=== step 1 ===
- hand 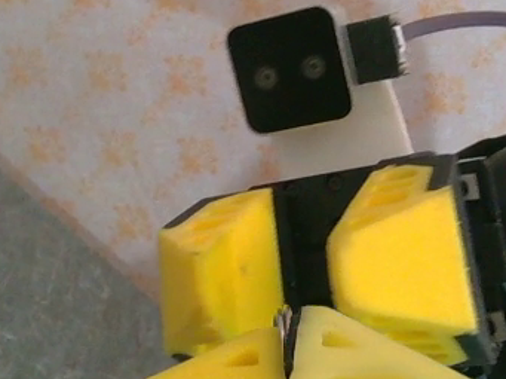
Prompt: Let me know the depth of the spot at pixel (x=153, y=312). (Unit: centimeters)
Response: 70.4

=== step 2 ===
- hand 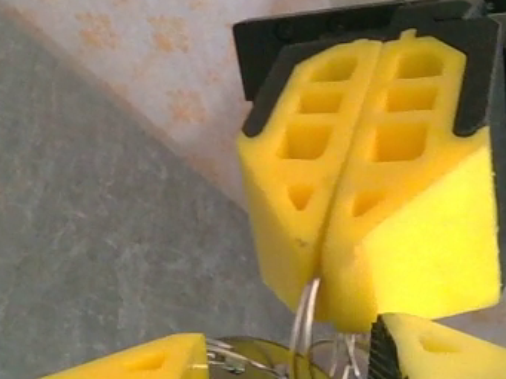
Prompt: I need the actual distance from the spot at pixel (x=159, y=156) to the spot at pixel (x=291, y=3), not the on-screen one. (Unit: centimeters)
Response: 23.7

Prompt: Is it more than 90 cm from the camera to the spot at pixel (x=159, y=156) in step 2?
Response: no

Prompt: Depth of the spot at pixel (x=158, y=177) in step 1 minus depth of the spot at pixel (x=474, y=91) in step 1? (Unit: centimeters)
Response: 10.2

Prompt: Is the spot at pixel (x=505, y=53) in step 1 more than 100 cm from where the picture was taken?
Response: no

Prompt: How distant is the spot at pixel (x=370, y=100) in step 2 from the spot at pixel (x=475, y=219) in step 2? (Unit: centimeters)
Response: 3.1

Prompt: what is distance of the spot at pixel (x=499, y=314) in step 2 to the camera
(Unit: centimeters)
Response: 80.5

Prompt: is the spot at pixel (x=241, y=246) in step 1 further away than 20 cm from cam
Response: no

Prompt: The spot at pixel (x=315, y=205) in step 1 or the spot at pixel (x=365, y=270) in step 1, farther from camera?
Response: spot at pixel (x=315, y=205) in step 1

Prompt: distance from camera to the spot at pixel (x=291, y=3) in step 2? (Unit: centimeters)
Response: 62.7

